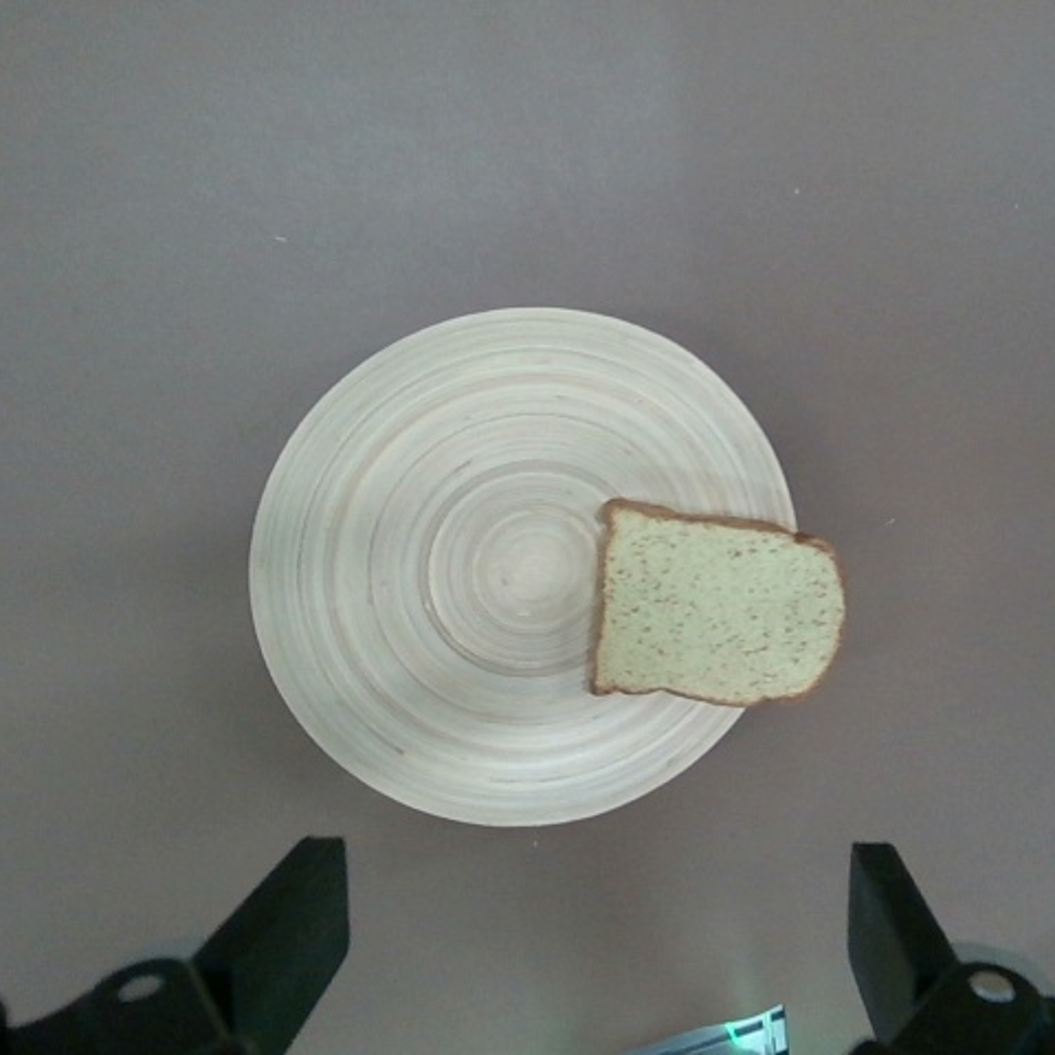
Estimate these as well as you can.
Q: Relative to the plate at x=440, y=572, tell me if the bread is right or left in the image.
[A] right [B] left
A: A
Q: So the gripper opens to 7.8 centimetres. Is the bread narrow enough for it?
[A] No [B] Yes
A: A
